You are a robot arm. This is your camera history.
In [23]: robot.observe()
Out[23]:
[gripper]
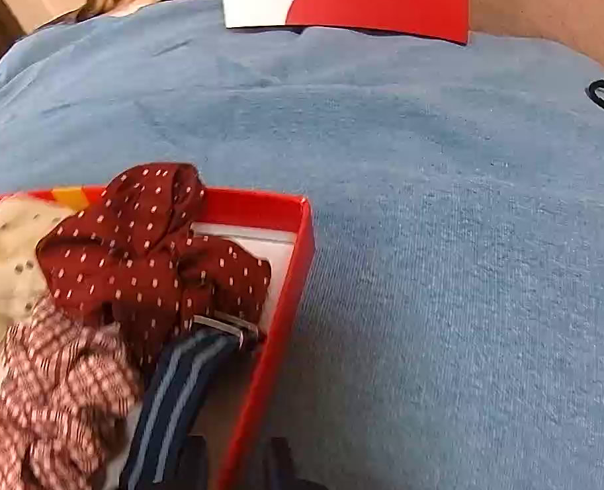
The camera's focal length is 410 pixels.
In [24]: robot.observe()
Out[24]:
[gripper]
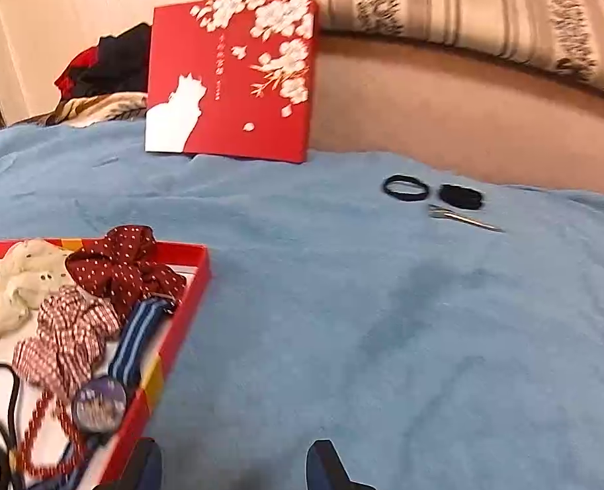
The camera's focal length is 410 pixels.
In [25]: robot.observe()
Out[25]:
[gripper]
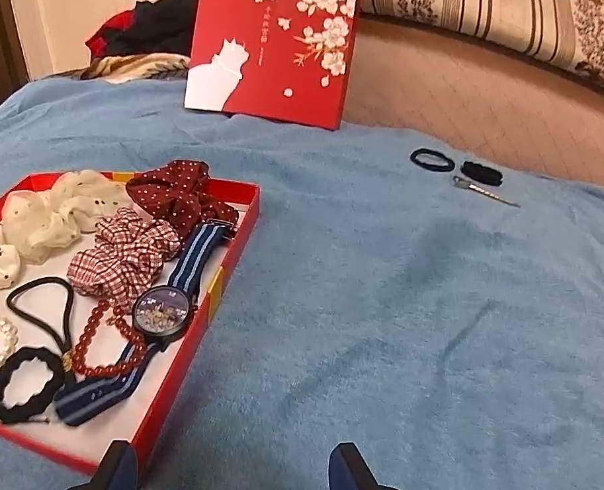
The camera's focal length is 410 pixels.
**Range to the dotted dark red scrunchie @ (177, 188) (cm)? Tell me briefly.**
Roughly 32.4 centimetres from the viewpoint.

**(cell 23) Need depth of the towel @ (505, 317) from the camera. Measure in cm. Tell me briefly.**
Close to 14.5 centimetres.

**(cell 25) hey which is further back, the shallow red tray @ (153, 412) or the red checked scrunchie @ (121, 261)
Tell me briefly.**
Probably the red checked scrunchie.

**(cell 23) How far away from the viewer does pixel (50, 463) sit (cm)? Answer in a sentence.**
I'd estimate 9.6 centimetres.

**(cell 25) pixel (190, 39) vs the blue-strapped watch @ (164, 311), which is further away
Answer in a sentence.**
Pixel (190, 39) lies farther out.

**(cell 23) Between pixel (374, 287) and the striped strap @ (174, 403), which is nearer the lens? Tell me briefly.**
The striped strap @ (174, 403), it seems.

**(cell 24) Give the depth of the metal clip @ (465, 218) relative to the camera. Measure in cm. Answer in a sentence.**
The camera is 41.3 centimetres from the metal clip @ (465, 218).

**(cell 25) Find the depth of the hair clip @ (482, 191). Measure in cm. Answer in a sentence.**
The camera is 44.3 centimetres from the hair clip @ (482, 191).

